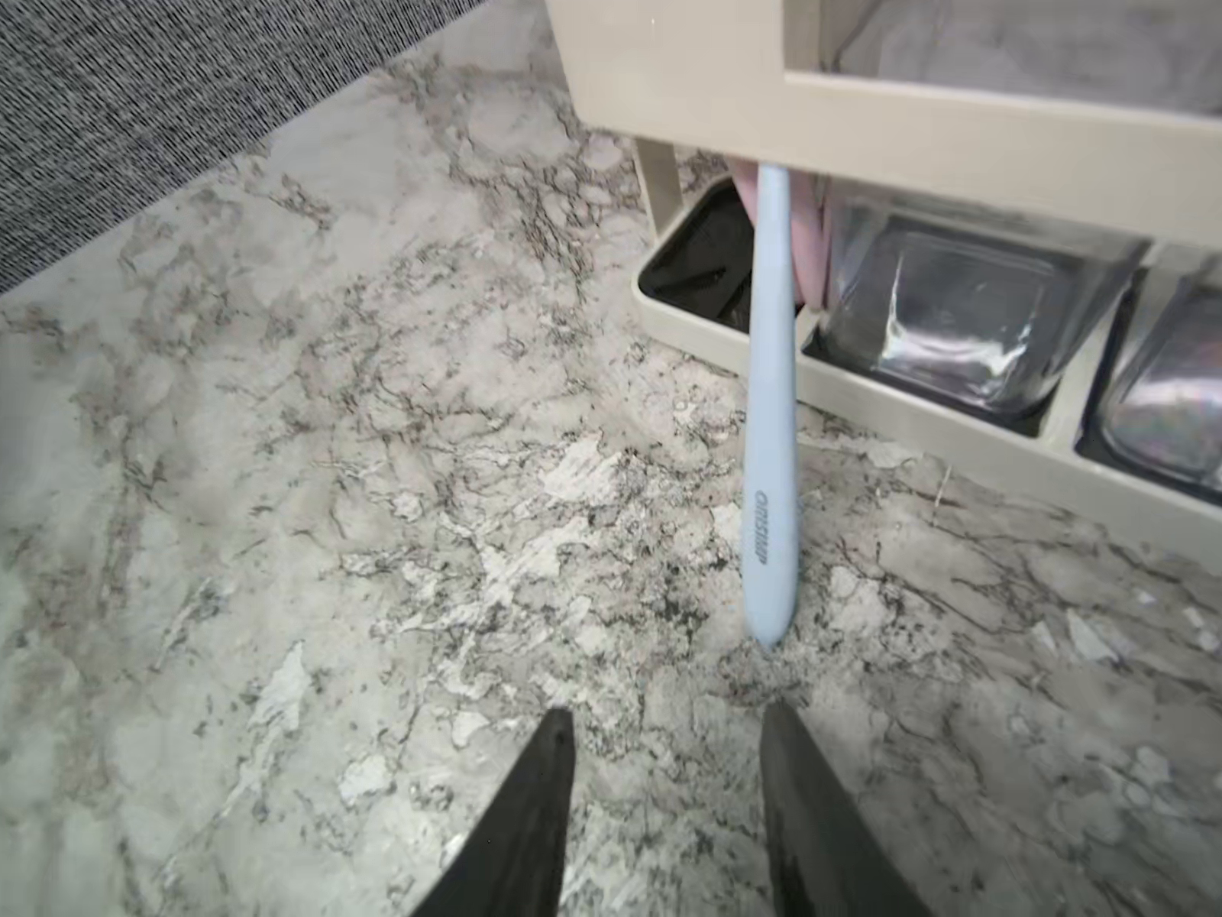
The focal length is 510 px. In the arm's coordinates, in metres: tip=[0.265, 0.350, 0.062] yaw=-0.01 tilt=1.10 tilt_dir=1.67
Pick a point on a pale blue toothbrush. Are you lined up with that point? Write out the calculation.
Pale blue toothbrush: at (770, 445)
Going straight down, the gripper lands at: (705, 767)
Offset right in the picture: about 0.024 m
Offset up in the picture: about 0.059 m
Picture right, in the arm's axes = (cos(yaw), sin(yaw)) = (cos(-0.01), sin(-0.01)) = (1.000, -0.010)
Picture up, in the arm's axes = (-sin(yaw), cos(yaw)) = (0.010, 1.000)
Move = offset right * picture right + offset up * picture up = 0.024 * (1.000, -0.010) + 0.059 * (0.010, 1.000) = (0.025, 0.059) m
New position = tip + move = (0.265, 0.350) + (0.025, 0.059) = (0.290, 0.409) m
Length of the move = sqrt(0.025^2 + 0.059^2) = 0.064 m
Lined up (within 0.02 m)? 0.064 >= 0.02, so no
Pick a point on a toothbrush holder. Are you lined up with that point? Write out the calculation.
Toothbrush holder: at (984, 134)
Going straight down, the gripper lands at: (705, 767)
Offset right in the picture: about 0.063 m
Offset up in the picture: about 0.076 m
Picture right, in the arm's axes = (cos(yaw), sin(yaw)) = (cos(-0.01), sin(-0.01)) = (1.000, -0.010)
Picture up, in the arm's axes = (-sin(yaw), cos(yaw)) = (0.010, 1.000)
Move = offset right * picture right + offset up * picture up = 0.063 * (1.000, -0.010) + 0.076 * (0.010, 1.000) = (0.064, 0.075) m
New position = tip + move = (0.265, 0.350) + (0.064, 0.075) = (0.329, 0.425) m
Length of the move = sqrt(0.064^2 + 0.075^2) = 0.099 m
Lined up (within 0.02 m)? 0.099 >= 0.02, so no
